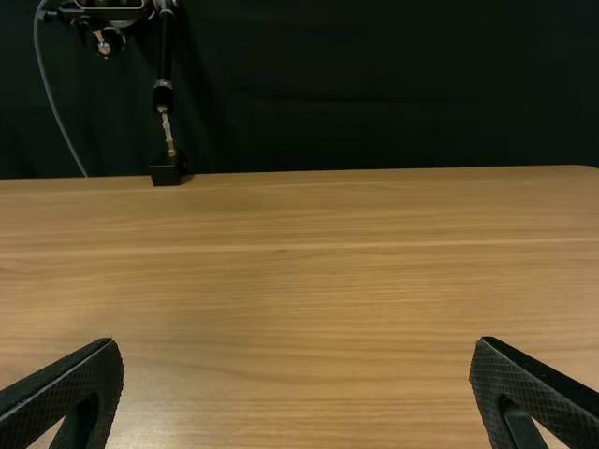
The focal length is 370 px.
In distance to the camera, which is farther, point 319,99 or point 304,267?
point 319,99

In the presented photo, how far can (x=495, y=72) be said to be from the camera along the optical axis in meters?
0.624

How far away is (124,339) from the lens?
308 mm

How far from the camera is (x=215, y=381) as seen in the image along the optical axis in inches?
10.60

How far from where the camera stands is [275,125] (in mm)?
692

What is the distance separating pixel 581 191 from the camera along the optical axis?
0.520 metres

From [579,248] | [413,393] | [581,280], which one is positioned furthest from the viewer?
[579,248]

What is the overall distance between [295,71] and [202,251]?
1.291ft

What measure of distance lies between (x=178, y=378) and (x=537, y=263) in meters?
0.367

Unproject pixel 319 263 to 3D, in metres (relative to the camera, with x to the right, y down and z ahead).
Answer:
(0.028, 0.040, 0.392)

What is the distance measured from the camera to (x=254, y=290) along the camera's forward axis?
0.357 m

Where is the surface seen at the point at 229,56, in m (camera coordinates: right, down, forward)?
(-0.113, -0.301, 0.641)

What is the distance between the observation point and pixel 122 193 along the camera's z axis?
57.1 cm

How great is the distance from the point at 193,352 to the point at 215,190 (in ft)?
1.038

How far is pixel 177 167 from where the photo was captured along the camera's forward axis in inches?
23.23

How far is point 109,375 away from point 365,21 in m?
0.658

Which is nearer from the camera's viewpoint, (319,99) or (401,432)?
(401,432)

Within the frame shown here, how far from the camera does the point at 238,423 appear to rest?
9.45 inches

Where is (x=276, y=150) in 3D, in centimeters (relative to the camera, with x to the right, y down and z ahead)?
(-3.3, -15.0, 71.4)

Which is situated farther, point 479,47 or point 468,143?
point 468,143

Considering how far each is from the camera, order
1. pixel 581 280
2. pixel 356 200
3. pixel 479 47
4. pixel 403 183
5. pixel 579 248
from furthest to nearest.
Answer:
1. pixel 479 47
2. pixel 403 183
3. pixel 356 200
4. pixel 579 248
5. pixel 581 280

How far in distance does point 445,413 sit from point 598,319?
0.179 metres

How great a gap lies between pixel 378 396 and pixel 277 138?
0.542 m
